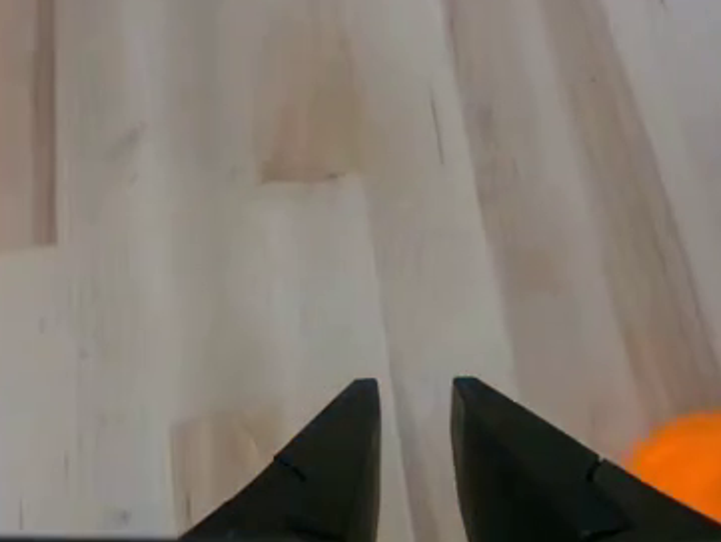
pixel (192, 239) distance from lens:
26.8 cm.
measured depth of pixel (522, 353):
24.8 cm.
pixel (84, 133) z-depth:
28.5 cm.
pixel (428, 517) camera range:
23.3 cm.
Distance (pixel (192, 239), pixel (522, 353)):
14.0 cm.
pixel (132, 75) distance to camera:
29.2 cm.
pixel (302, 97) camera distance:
28.4 cm.
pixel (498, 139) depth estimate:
27.4 cm.
